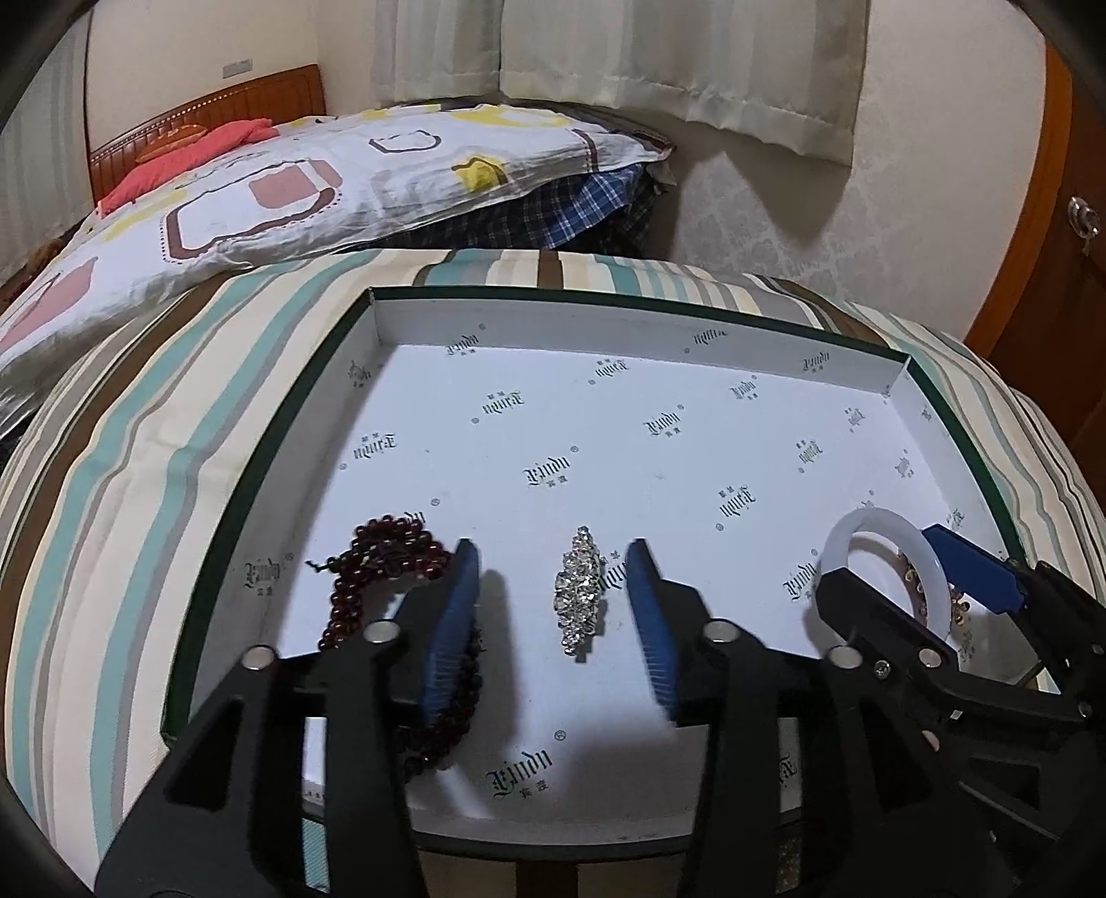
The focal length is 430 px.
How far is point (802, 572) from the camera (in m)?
0.14
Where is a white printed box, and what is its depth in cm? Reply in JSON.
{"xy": [623, 308], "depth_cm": 19.9}
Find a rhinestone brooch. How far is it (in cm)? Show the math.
Location: (579, 598)
Edge pixels: (554, 587), (602, 597)
Apparent size = sqrt((602 - 554)^2 + (597 - 587)^2) = 49 px
Real size: about 1.5 cm
Depth = focal length * real size / apparent size = 430 * 1.5 / 49 = 13.2 cm
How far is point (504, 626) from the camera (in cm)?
12.3
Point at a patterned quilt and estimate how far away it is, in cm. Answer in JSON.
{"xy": [277, 187], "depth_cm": 41.3}
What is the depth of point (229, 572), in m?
0.10
